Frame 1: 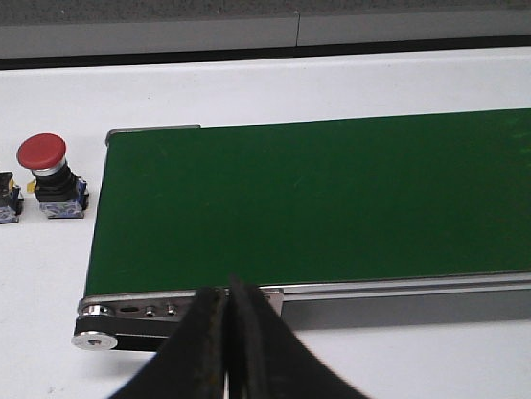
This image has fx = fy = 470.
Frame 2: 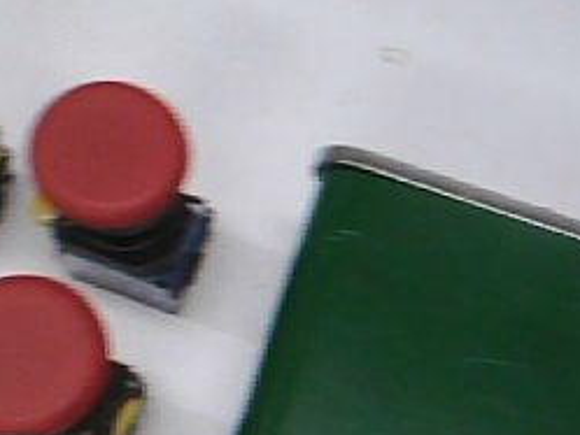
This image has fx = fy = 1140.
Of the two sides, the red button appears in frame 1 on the left.
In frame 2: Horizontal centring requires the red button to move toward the right.
